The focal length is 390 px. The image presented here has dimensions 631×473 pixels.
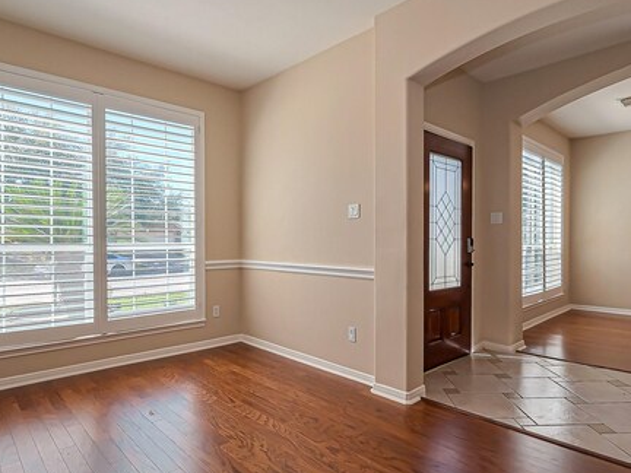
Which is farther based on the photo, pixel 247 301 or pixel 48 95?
pixel 247 301

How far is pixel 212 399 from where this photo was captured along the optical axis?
2978mm

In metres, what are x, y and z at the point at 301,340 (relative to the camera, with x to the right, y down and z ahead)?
(-0.13, 1.06, 3.90)

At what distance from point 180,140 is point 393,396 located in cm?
327

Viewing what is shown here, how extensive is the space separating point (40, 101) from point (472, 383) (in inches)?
171

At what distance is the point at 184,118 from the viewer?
422 cm

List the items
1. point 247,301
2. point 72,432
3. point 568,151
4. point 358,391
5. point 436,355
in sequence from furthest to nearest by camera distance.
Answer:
point 568,151, point 247,301, point 436,355, point 358,391, point 72,432

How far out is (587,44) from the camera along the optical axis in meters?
3.32

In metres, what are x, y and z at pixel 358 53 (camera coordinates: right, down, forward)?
(0.38, -1.58, 3.39)

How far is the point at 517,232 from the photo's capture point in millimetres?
4203

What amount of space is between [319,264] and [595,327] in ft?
13.7

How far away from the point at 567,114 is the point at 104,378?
6.35m

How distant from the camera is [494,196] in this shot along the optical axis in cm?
424

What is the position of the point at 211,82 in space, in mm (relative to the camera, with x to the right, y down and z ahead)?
(-1162, -1720, 4433)

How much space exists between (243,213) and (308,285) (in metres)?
1.38

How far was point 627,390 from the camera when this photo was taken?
9.94ft

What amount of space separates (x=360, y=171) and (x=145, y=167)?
2.15 metres

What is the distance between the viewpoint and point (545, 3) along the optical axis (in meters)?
2.18

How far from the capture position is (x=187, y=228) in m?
4.24

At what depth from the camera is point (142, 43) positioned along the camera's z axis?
3573 mm

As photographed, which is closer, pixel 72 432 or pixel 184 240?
pixel 72 432

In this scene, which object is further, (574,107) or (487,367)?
(574,107)

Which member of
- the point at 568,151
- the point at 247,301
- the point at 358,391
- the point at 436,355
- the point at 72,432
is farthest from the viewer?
the point at 568,151
